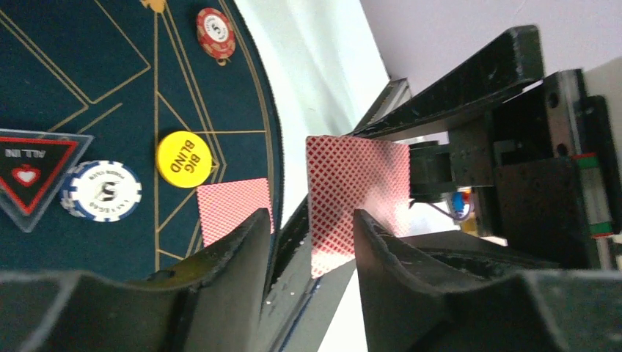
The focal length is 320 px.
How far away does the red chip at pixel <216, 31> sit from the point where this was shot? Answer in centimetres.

31.1

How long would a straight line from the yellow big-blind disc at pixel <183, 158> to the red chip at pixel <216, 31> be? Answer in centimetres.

13.5

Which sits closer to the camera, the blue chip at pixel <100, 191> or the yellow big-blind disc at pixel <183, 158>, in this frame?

blue chip

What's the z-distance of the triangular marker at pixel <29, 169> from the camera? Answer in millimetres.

192

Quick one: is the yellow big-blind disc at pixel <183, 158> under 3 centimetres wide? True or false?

false

